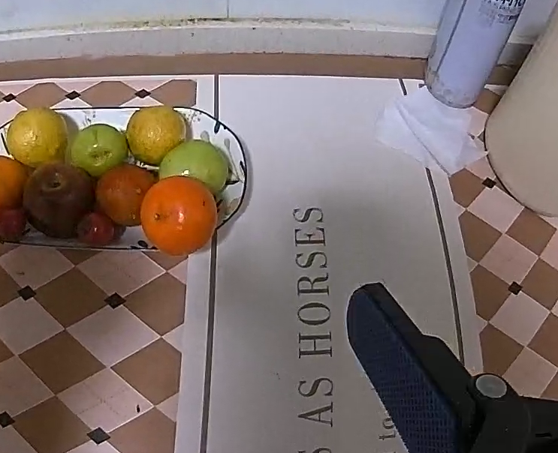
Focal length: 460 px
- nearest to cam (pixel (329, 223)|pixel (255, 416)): pixel (255, 416)
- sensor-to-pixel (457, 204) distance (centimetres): 47.3
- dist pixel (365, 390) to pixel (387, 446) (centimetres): 5.5
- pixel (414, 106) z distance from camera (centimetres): 51.8
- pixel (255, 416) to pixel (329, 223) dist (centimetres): 19.0
